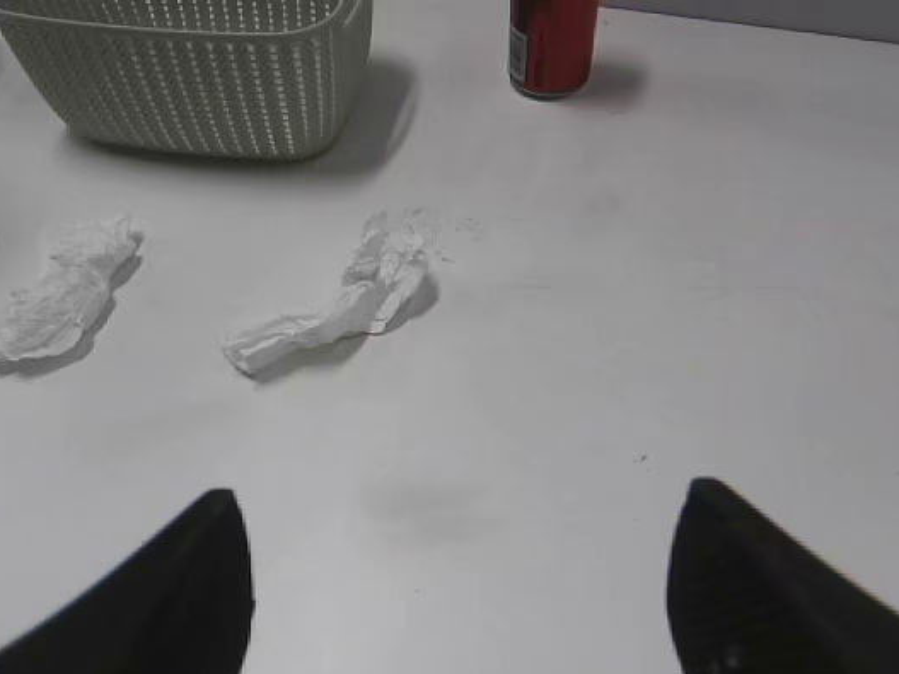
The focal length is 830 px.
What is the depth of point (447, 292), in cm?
45.1
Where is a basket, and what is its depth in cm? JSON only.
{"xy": [214, 77], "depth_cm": 46.4}
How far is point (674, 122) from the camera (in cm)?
54.8
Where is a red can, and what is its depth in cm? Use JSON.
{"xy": [550, 29], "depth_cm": 52.5}
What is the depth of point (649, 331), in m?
0.432
